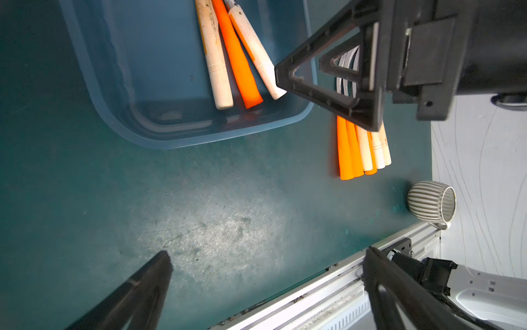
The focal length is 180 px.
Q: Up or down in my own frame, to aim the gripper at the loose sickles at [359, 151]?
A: down
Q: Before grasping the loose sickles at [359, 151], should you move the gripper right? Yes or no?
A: yes
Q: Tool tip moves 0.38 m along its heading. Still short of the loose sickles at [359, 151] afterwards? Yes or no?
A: no
